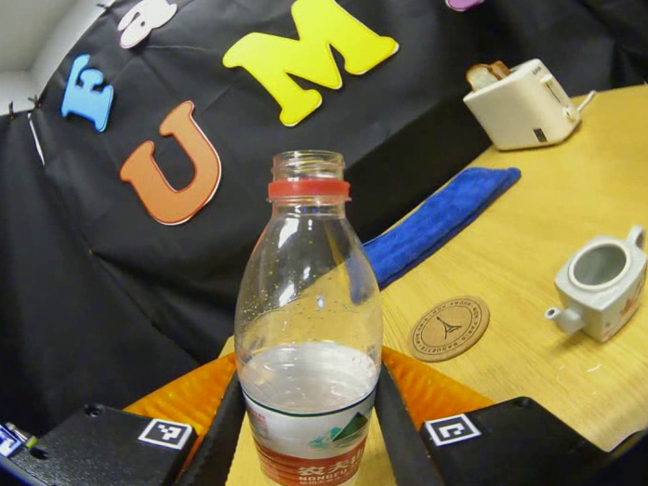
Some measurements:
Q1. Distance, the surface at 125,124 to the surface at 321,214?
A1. around 86.0 cm

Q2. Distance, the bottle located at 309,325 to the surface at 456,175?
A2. around 62.0 cm

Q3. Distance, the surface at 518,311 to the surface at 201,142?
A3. around 69.9 cm

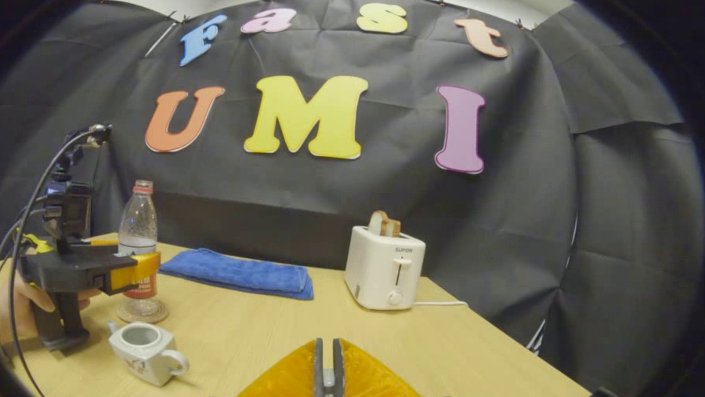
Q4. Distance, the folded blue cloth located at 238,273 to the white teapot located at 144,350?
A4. around 39.4 cm

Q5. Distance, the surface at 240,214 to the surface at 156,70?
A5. around 95.3 cm

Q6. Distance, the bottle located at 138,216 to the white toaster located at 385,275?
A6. around 43.9 cm

